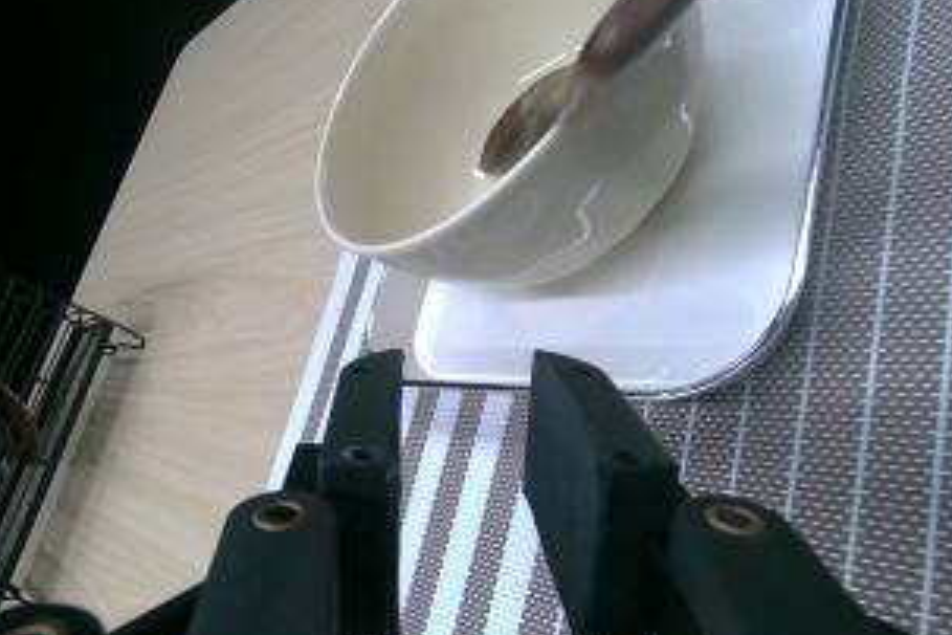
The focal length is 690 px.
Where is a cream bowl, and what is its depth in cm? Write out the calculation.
Position in the image: (469, 36)
Edge pixels: (325, 132), (692, 132)
Span in pixels = 692 - 325 = 367 px
Real span: about 11.6 cm
Depth = focal length * real span / span in pixels = 690 * 11.6 / 367 = 21.8 cm
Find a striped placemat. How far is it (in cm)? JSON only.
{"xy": [887, 432], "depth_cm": 14.2}
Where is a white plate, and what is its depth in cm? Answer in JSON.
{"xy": [673, 312], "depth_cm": 18.6}
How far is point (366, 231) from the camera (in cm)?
21.6
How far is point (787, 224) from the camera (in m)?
0.172
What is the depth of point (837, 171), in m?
0.171
